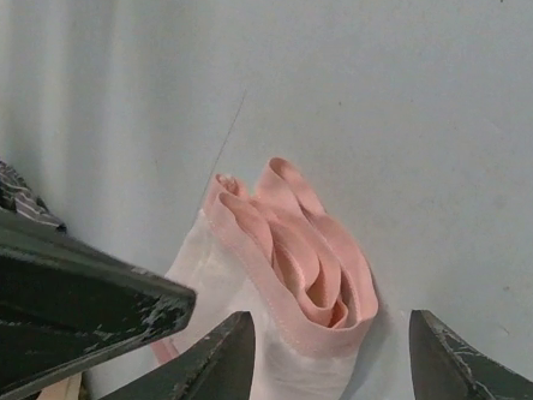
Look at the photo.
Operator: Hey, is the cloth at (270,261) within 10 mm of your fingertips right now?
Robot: nope
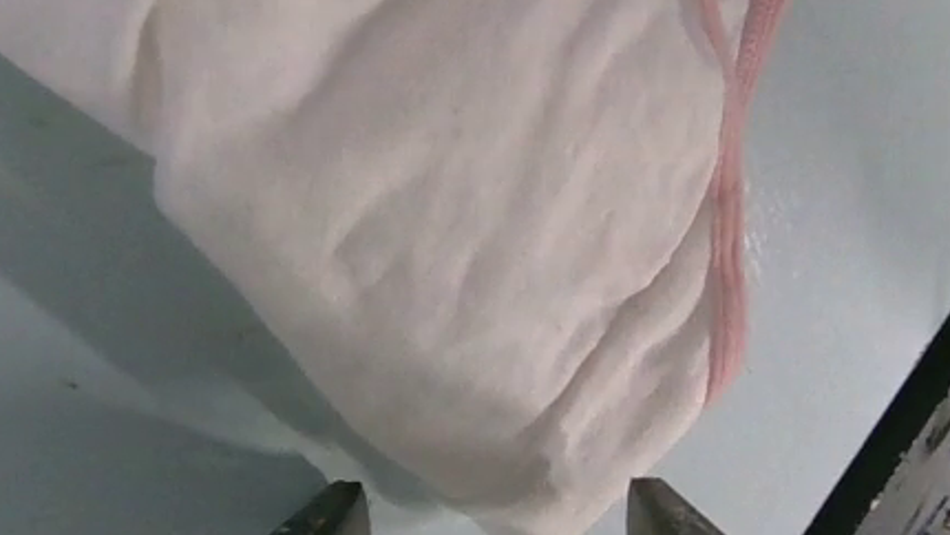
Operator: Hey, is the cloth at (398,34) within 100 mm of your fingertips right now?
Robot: yep
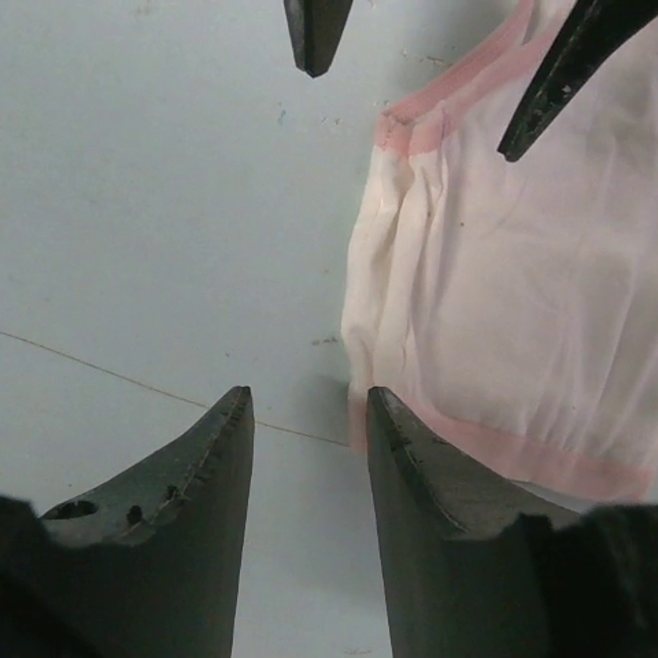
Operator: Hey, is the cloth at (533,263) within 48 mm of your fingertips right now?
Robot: nope
